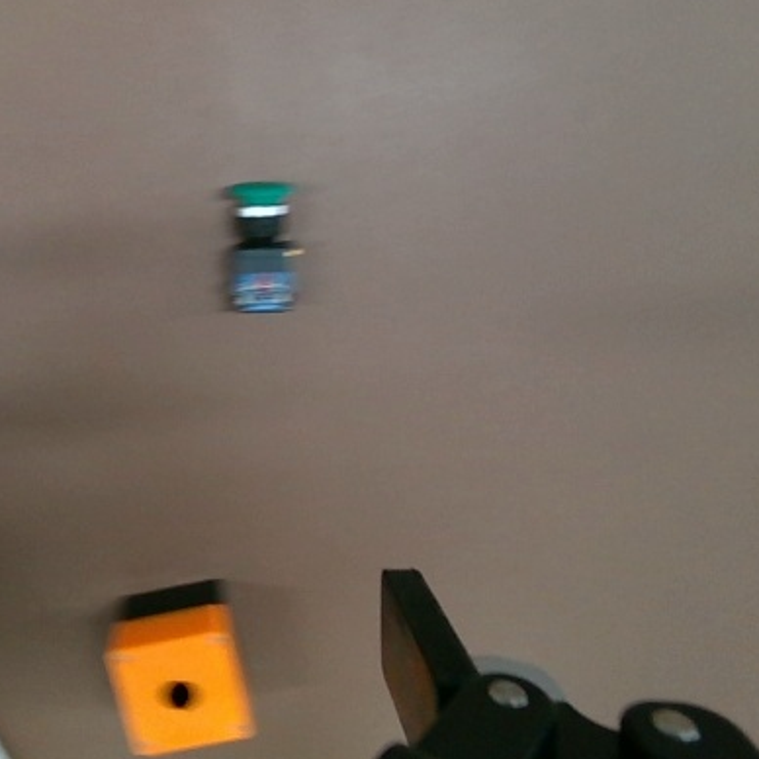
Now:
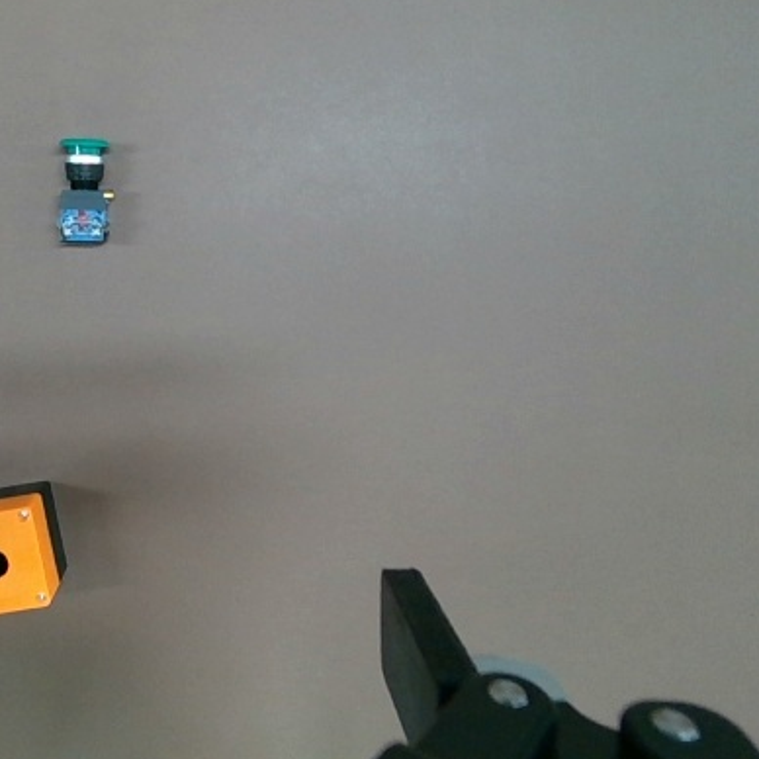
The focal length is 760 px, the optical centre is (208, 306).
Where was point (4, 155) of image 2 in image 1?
[155, 204]
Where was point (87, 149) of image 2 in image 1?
[263, 201]
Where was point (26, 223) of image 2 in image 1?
[185, 286]
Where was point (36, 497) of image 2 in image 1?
[218, 610]
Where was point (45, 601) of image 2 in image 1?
[246, 732]
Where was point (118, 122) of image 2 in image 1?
[295, 157]
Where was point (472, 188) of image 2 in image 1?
[729, 218]
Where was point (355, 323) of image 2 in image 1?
[582, 384]
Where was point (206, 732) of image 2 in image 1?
out of view
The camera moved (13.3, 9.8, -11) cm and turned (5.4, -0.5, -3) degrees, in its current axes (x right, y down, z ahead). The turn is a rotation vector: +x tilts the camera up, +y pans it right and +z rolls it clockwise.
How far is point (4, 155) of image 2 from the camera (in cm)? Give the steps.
In image 1: (155, 204)
Lens distortion: small
With the camera's turn undone = (155, 204) rotated by (-5.4, 0.5, 3) degrees = (166, 274)
Parallax in x = 166 - 4 = 162 px
Pixels from centre = 166 - 208 = -42 px
Depth = (focal length * move right - pixels from centre * move ahead) / parallax = (760 * 13.3 - (-42) * (-11)) / 162 = (10108 - 462) / 162 = 9646 / 162 = 59.5 cm
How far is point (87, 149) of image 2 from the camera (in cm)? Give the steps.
In image 1: (263, 201)
Lens distortion: small
With the camera's turn undone = (263, 201) rotated by (-5.4, 0.5, 3) degrees = (273, 276)
Parallax in x = 273 - 87 = 186 px
Pixels from centre = 273 - 208 = 65 px
Depth = (focal length * move right - pixels from centre * move ahead) / parallax = (760 * 13.3 - 65 * (-11)) / 186 = (10108 - (-715)) / 186 = 10823 / 186 = 58.2 cm
